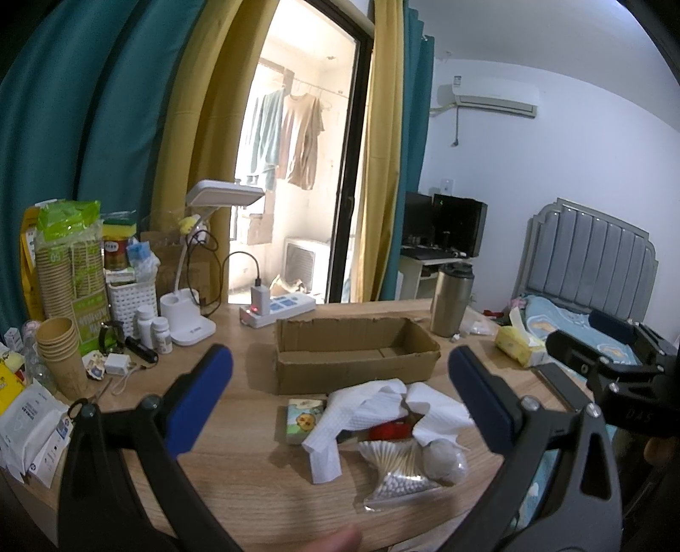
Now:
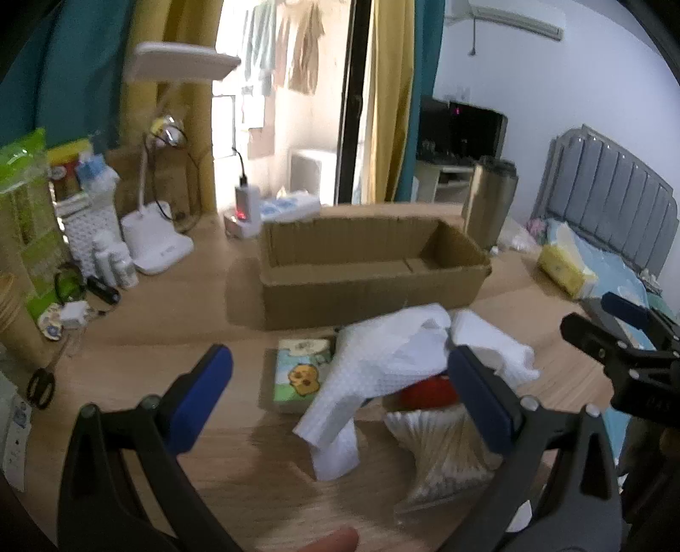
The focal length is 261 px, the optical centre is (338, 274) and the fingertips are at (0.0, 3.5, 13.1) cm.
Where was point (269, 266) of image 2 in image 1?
[278, 351]
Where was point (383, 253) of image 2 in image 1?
[362, 344]
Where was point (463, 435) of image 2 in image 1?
[410, 456]
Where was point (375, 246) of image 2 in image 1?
[357, 339]
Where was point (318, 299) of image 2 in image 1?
[316, 374]
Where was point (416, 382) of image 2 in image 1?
[378, 424]
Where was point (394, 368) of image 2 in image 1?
[362, 413]
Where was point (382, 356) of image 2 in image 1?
[354, 405]
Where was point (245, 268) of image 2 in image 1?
[258, 351]
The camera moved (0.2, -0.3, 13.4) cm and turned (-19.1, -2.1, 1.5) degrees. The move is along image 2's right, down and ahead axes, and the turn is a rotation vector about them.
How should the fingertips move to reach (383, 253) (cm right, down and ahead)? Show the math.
Same point in image 1: (362, 344)
Lens distortion: small
Without the rotation = (362, 344) rotated by (19.1, 2.1, -1.5) degrees = (372, 255)
Parallax in x = 372 − 383 = -11 px
Pixels from centre = 372 − 338 = 34 px
Depth = (focal length × move right − pixels from centre × move ahead) / parallax = (261 × 0.2 − 34 × 13.4) / (-11) = (52.2 − 455.6) / (-11) = -403.4 / (-11) = 36.7 cm
Right of the camera ≈ 6.5 cm
Down from the camera ≈ -3.0 cm
From the fingertips = (right, down, depth) − fingertips = (6.5, -3.0, 36.7) − (0.0, 3.5, 13.1) = (6.5, -6.5, 23.6) cm
Between the fingers? no
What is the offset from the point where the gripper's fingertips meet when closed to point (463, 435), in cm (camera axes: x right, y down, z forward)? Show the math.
Same point in image 1: (410, 456)
Lens distortion: too large to triangulate
Depth ≈ 14.9 cm
Right of the camera ≈ 9.2 cm
Down from the camera ≈ 11.9 cm
From the fingertips = (right, down, depth) − fingertips = (9.2, 11.9, 14.9) − (0.0, 3.5, 13.1) = (9.2, 8.4, 1.8) cm
Between the fingers? no
